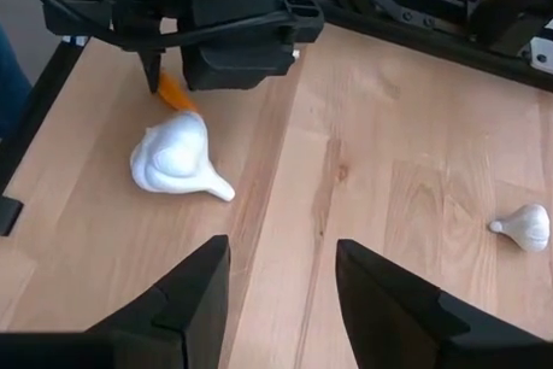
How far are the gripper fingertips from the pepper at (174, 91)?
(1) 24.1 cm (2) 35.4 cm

1

